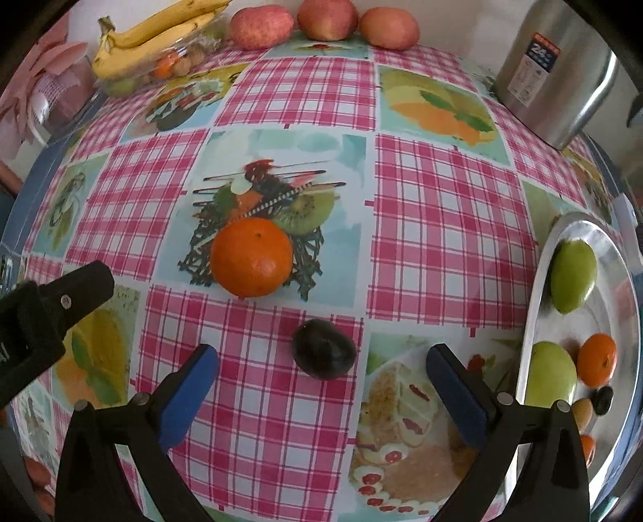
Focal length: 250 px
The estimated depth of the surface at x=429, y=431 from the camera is 10 cm.
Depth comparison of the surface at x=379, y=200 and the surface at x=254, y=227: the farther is the surface at x=379, y=200.
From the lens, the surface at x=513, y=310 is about 11 cm away.
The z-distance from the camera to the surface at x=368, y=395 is 11 cm.
